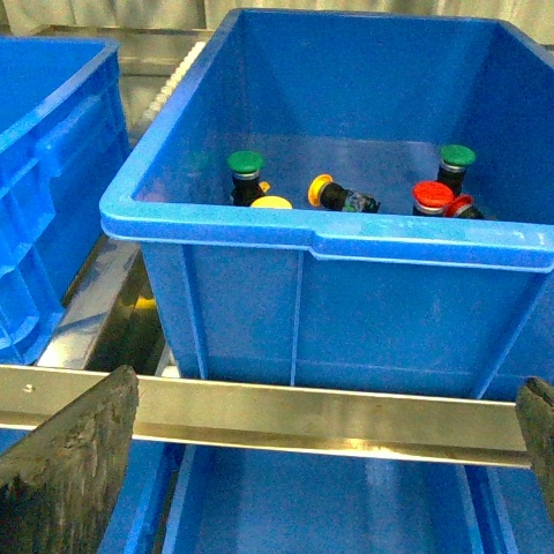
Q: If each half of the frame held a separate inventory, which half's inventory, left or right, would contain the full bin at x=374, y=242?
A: right
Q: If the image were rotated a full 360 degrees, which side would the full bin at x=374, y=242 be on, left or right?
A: right
